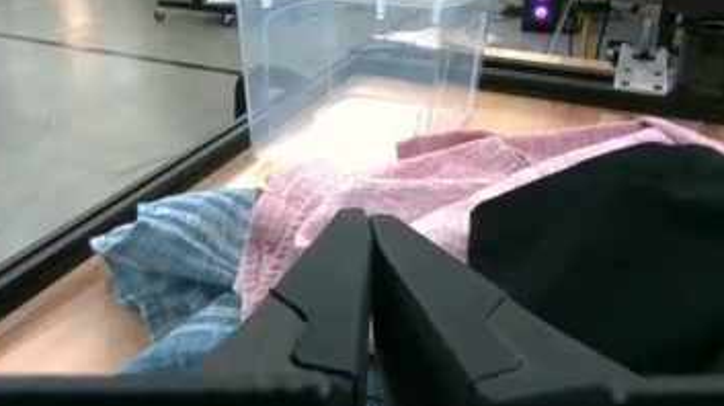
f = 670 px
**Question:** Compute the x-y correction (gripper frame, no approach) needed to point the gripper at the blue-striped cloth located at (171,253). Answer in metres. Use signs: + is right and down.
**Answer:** (-0.085, 0.134)

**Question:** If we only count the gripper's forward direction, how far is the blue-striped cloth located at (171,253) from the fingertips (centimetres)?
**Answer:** 21.8

